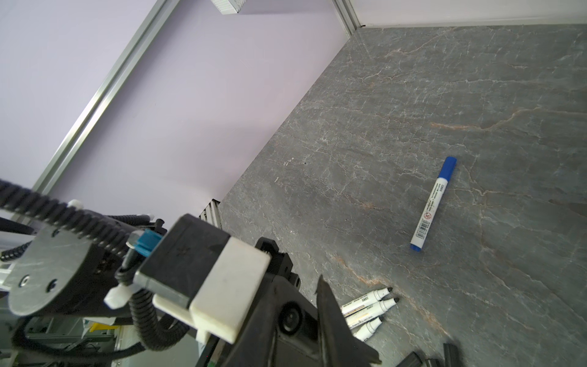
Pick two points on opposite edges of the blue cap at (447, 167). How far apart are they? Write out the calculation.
Real size ≈ 3.2 cm
Edge pixels: (443, 178), (452, 156)
Size in the image = √((452 − 443)² + (178 − 156)²) = 24 px
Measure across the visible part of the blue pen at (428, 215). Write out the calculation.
Real size ≈ 13.7 cm
Edge pixels: (414, 250), (453, 157)
Size in the image = √((453 − 414)² + (250 − 157)²) = 101 px
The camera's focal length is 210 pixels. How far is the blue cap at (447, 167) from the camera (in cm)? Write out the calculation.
Depth = focal length × real size ÷ size in the image = 210 × 3.2 ÷ 24 = 28.0 cm
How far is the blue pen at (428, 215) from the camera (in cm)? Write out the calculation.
Depth = focal length × real size ÷ size in the image = 210 × 13.7 ÷ 101 = 28.5 cm
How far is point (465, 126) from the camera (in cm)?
31.5
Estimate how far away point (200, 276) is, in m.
0.082
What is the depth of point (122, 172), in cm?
57.8
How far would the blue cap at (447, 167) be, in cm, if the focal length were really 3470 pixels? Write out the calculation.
Depth = focal length × real size ÷ size in the image = 3470 × 3.2 ÷ 24 = 462.7 cm
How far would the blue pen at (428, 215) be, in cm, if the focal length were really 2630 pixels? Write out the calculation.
Depth = focal length × real size ÷ size in the image = 2630 × 13.7 ÷ 101 = 356.7 cm
